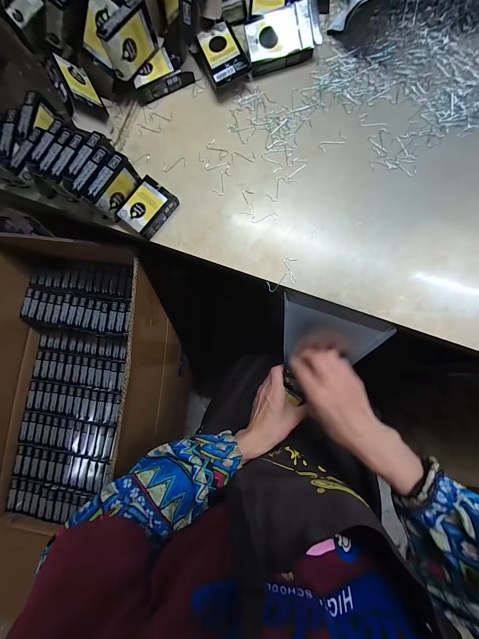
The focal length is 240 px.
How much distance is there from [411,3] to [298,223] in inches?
13.05

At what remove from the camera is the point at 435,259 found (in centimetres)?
30.6

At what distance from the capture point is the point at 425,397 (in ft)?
2.277

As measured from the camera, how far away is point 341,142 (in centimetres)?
33.3

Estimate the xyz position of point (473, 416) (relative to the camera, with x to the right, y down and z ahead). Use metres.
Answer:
(0.529, 0.218, 0.549)

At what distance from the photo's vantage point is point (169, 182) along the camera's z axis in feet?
1.164

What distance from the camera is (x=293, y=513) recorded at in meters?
0.228

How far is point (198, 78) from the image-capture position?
1.207 feet

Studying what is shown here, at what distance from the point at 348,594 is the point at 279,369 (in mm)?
246

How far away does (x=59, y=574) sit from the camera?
197mm

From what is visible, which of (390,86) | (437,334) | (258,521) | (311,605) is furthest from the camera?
(390,86)

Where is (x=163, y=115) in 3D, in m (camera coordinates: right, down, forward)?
(-0.115, -0.310, 0.369)

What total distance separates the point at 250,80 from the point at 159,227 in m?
0.258

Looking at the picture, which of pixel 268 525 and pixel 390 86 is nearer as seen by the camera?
pixel 268 525

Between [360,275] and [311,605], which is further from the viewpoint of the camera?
[360,275]

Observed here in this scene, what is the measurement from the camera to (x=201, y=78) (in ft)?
1.206

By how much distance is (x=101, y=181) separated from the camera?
1.006 ft

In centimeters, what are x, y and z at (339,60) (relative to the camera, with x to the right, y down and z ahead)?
(14.2, -36.6, 34.3)

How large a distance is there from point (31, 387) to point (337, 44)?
89.3 centimetres

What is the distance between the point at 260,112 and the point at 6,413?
0.782 m

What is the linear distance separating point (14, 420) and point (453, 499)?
2.661 feet

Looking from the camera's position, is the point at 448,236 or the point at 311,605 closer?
the point at 311,605

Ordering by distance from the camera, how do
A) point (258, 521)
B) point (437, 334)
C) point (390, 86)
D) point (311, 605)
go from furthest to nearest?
point (390, 86), point (437, 334), point (258, 521), point (311, 605)
